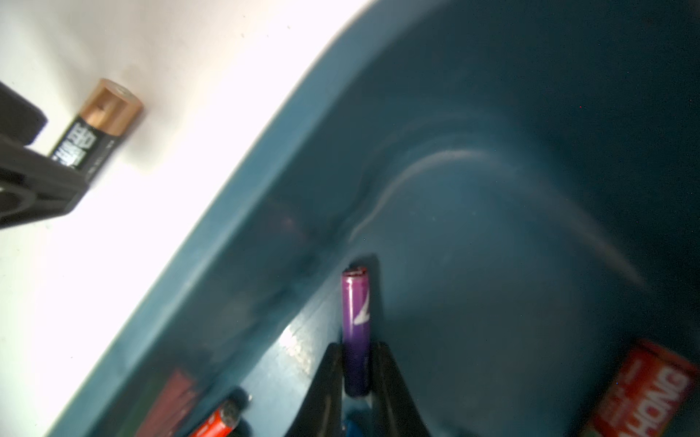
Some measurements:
Prompt: I need to know which of the spot at pixel (279, 137) and the purple cylindrical battery near (356, 310) is farther from the camera.
Response: Given the spot at pixel (279, 137) and the purple cylindrical battery near (356, 310), the farther one from the lens is the purple cylindrical battery near (356, 310).

Prompt: How far is the spot at pixel (461, 403) to the purple cylindrical battery near (356, 310)? A rough figure will do.
Response: The vector from the spot at pixel (461, 403) to the purple cylindrical battery near (356, 310) has a length of 53 millimetres.

Prompt: Give the 3D distance separating the spot at pixel (523, 337) and the spot at pixel (423, 377). A rough figure will do.
Response: The actual distance between the spot at pixel (523, 337) and the spot at pixel (423, 377) is close to 39 millimetres.

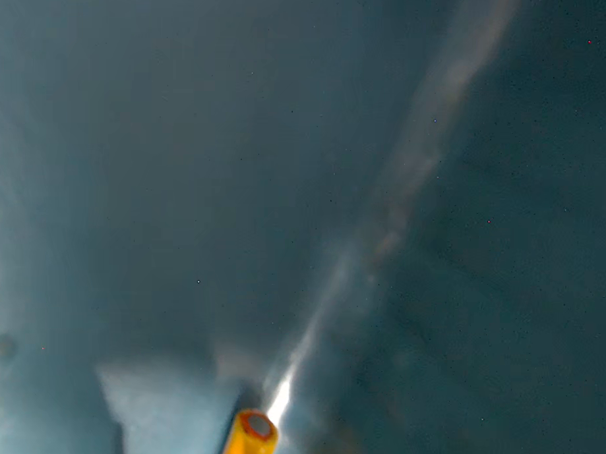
Prompt: I need to know which of the spot at pixel (70, 204) and the spot at pixel (288, 292) is farther from the camera.
Response: Given the spot at pixel (70, 204) and the spot at pixel (288, 292), the farther one from the lens is the spot at pixel (288, 292).

Prompt: How far is the spot at pixel (70, 204) to the spot at pixel (16, 211)? A rough figure will do.
Response: The vector from the spot at pixel (70, 204) to the spot at pixel (16, 211) has a length of 8 millimetres.

Prompt: Give the 3D distance separating the spot at pixel (288, 292) and the spot at pixel (82, 339). A rough figure will do.
Response: The actual distance between the spot at pixel (288, 292) and the spot at pixel (82, 339) is close to 42 millimetres.

